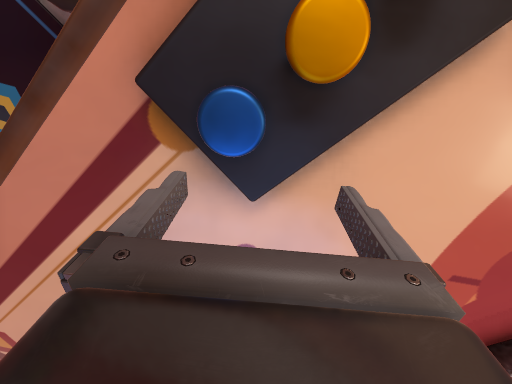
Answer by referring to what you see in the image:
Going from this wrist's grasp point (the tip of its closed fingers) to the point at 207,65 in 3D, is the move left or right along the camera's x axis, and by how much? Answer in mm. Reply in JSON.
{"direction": "left", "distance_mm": 37}

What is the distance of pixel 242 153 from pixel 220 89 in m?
0.040

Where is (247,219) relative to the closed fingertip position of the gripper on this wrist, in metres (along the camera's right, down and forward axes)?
(-0.014, 0.030, 0.066)

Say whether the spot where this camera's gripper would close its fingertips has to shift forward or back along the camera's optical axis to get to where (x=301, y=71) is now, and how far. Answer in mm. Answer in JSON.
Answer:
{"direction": "back", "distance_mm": 41}

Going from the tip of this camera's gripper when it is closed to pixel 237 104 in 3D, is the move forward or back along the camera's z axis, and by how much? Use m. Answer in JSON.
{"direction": "back", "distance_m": 0.032}

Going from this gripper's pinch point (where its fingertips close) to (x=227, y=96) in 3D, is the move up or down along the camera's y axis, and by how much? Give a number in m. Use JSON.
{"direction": "up", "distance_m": 0.055}

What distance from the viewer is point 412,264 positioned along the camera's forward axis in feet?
0.250

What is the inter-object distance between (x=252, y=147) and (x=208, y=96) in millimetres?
40

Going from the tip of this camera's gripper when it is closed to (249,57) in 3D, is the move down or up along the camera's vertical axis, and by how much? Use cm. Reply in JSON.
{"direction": "up", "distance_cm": 8.6}

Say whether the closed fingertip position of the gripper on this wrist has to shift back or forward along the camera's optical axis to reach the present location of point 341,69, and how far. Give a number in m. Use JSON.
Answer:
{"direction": "back", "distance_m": 0.042}

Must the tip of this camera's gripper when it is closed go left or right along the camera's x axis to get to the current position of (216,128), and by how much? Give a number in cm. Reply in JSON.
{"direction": "left", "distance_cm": 3.0}

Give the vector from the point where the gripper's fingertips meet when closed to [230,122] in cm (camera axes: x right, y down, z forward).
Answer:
(-2.1, -4.2, -2.7)

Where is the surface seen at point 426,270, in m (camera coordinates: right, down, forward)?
(0.057, 0.026, 0.074)

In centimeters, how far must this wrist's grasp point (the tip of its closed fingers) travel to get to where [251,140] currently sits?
3.9

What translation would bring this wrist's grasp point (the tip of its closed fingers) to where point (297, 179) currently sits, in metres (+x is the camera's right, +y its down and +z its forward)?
(0.034, -0.011, 0.043)

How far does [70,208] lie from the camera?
232 mm

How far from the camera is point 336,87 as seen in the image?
0.151 meters

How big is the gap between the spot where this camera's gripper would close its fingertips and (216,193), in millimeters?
69

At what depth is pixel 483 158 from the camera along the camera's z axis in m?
0.190

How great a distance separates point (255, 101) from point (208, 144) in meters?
0.040
